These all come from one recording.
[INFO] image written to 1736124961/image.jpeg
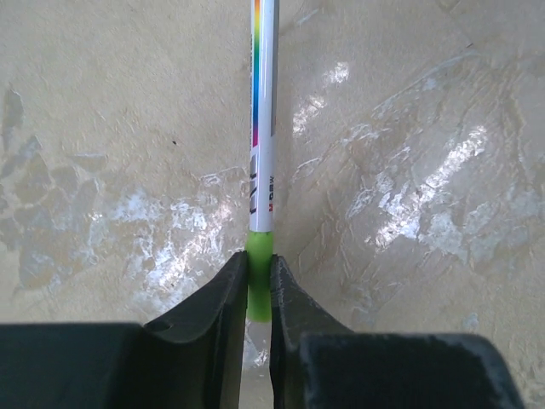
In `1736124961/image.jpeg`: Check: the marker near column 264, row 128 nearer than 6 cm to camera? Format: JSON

{"value": false}

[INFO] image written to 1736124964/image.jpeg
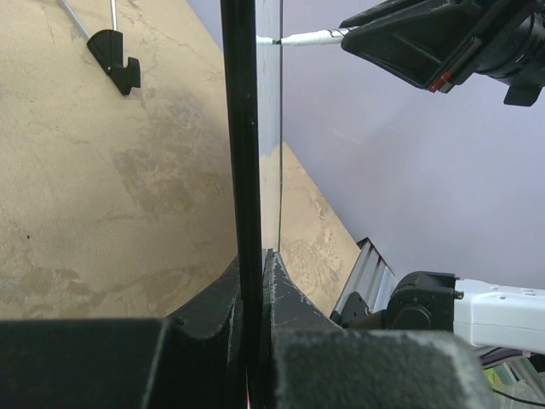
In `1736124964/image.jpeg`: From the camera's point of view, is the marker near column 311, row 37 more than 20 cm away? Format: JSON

{"value": true}

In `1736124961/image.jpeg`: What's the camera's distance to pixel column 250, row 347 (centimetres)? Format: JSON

{"value_cm": 18.1}

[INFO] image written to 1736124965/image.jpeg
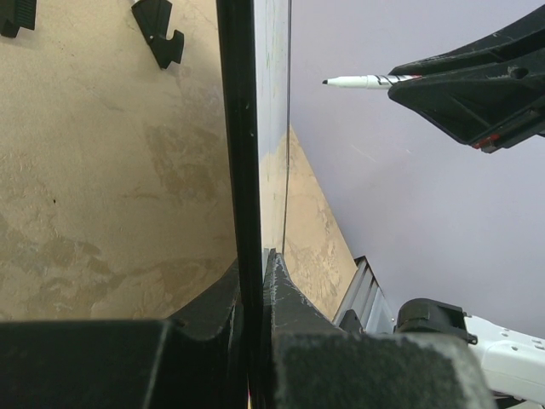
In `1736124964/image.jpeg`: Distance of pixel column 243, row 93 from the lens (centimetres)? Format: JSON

{"value_cm": 6.7}

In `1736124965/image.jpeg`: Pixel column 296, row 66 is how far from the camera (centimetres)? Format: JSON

{"value_cm": 65.3}

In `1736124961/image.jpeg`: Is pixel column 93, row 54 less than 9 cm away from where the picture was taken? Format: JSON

{"value": false}

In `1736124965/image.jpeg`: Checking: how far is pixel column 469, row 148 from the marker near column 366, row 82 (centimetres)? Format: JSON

{"value_cm": 42.3}

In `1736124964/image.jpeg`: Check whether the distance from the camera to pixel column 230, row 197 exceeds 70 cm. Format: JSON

{"value": false}

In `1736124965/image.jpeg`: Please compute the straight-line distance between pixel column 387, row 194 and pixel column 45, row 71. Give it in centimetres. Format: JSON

{"value_cm": 56.0}

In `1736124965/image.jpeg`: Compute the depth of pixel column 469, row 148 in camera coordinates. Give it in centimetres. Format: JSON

{"value_cm": 57.3}

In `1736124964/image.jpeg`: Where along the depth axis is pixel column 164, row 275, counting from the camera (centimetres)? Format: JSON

{"value_cm": 28.9}

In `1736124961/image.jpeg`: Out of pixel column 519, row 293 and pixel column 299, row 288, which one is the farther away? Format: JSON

{"value": "pixel column 519, row 293"}

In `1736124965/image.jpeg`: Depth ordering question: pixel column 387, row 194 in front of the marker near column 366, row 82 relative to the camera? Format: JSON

{"value": false}

